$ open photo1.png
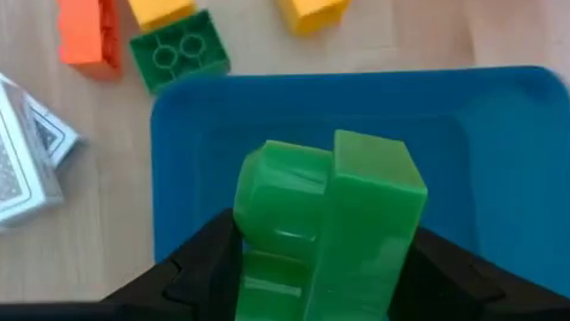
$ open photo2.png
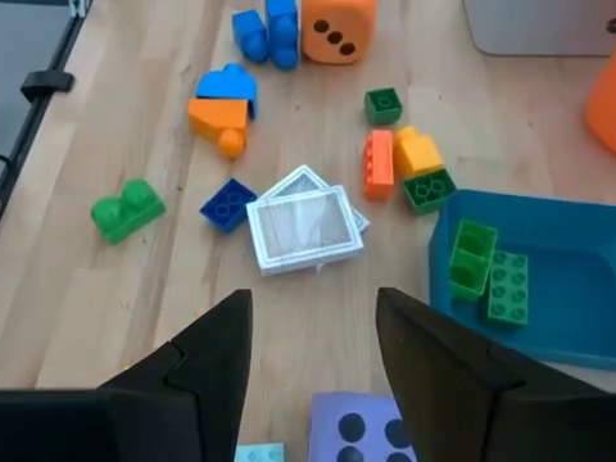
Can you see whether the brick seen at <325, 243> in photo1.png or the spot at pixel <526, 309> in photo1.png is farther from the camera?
the brick seen at <325, 243> in photo1.png
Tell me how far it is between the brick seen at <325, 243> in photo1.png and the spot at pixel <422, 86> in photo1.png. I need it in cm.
12.8 centimetres
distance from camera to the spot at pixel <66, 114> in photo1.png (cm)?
21.8 centimetres
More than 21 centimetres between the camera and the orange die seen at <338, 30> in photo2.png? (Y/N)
Y
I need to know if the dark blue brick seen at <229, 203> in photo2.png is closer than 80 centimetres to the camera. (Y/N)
Y
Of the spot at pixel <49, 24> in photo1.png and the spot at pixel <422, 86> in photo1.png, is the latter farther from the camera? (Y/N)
N
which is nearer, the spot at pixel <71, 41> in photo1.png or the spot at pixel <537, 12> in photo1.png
the spot at pixel <71, 41> in photo1.png
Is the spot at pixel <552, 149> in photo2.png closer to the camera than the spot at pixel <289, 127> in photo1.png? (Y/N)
N
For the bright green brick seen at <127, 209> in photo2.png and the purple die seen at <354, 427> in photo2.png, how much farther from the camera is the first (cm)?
12.0 centimetres
